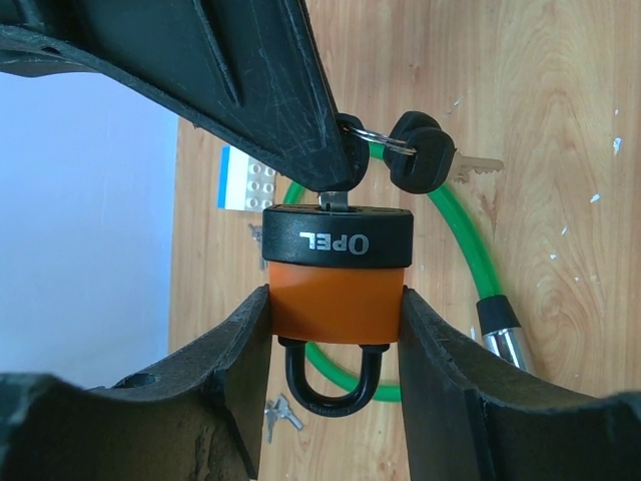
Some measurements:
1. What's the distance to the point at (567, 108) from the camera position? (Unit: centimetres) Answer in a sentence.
In camera coordinates, the point at (567, 108) has a depth of 22 centimetres.
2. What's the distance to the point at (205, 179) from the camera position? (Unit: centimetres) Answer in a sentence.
In camera coordinates, the point at (205, 179) has a depth of 56 centimetres.
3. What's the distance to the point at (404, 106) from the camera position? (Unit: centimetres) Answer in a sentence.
In camera coordinates, the point at (404, 106) has a depth of 30 centimetres.
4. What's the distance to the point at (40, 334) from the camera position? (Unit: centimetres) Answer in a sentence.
In camera coordinates, the point at (40, 334) has a depth of 56 centimetres.
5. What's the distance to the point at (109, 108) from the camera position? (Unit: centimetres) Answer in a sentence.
In camera coordinates, the point at (109, 108) has a depth of 60 centimetres.
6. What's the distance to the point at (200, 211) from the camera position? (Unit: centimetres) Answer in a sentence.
In camera coordinates, the point at (200, 211) has a depth of 56 centimetres.
